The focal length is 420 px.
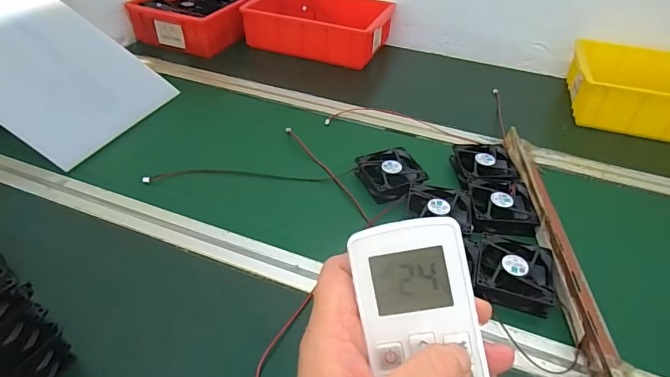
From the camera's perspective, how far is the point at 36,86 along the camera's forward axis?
676 millimetres

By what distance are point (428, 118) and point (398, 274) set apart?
857 mm

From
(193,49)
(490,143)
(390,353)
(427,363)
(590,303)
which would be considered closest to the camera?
(427,363)

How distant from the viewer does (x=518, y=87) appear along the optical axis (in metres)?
0.939

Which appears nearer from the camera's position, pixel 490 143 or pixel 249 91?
pixel 490 143

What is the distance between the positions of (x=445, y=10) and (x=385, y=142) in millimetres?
408

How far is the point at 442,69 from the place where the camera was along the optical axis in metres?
0.972

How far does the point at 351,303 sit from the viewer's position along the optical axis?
212 mm

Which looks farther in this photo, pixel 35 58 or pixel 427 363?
pixel 35 58

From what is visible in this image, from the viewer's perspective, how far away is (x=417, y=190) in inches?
22.17

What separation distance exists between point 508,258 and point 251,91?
0.524 meters

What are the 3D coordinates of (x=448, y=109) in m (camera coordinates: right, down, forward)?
(0.274, -0.190, 0.999)

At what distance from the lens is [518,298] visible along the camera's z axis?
44.8 cm

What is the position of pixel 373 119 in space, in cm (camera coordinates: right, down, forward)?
(6.8, -12.0, 72.4)

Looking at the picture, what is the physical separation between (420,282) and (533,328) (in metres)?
0.334

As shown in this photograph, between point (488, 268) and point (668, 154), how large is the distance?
0.497m

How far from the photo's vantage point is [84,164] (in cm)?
63.5

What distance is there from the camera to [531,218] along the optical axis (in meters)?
0.524

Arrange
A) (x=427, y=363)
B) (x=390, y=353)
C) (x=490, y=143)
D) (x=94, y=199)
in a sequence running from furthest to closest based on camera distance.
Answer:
(x=490, y=143) > (x=94, y=199) > (x=390, y=353) > (x=427, y=363)

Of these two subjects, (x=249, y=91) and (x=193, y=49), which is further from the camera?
(x=193, y=49)

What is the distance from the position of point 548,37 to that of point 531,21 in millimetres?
49

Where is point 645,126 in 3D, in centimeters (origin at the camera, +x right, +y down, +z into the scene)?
(52.4, -10.5, 69.2)

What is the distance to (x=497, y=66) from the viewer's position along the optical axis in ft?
3.059
